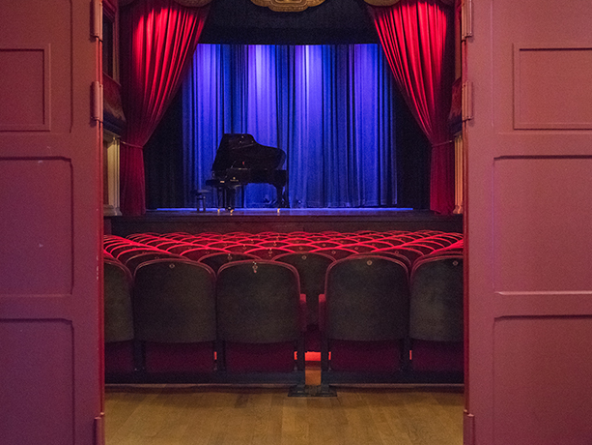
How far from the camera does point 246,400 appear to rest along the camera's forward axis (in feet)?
9.94

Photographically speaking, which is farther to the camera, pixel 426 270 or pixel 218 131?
pixel 218 131

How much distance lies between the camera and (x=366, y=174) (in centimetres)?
1261

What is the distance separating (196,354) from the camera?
10.2ft

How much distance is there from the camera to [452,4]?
963 centimetres

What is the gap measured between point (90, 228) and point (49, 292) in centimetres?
25

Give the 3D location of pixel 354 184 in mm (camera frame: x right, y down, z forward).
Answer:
(1216, -788, 12692)

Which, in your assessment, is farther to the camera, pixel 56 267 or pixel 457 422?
pixel 457 422

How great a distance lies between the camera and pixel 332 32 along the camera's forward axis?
11.5m

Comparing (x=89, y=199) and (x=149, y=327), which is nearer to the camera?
(x=89, y=199)

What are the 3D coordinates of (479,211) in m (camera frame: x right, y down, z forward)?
(0.61, -0.04, 2.03)

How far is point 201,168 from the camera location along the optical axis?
485 inches

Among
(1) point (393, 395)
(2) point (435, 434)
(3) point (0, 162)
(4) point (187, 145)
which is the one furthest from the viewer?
(4) point (187, 145)

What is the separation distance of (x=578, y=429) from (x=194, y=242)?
141 inches

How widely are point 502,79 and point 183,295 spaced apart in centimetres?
176

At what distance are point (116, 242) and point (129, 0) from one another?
6.08 meters

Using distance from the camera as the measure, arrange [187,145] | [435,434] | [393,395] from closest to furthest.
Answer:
[435,434] → [393,395] → [187,145]

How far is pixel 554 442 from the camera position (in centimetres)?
206

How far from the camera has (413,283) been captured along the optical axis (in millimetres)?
3035

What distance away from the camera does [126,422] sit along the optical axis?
2739 mm

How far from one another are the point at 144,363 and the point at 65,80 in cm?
167

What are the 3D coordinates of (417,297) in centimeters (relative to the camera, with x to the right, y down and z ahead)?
(60, 37, 303)

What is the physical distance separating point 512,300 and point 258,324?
132 cm
